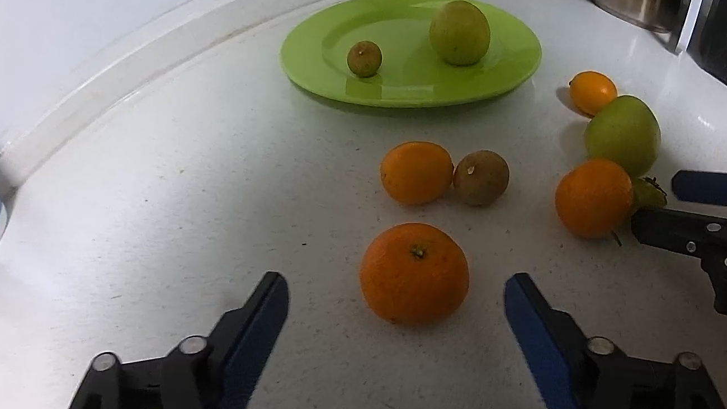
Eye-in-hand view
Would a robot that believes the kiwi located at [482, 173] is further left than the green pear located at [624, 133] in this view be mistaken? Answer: no
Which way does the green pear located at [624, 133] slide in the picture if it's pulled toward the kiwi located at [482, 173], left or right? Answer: left
